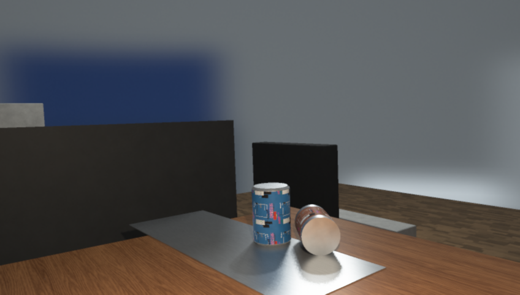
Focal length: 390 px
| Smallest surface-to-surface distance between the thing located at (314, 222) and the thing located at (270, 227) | 0.9 cm |
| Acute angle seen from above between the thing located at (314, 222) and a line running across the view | 88° |
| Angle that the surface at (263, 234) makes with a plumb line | 0° |
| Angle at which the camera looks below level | 4° |
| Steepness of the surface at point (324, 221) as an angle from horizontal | 89° |
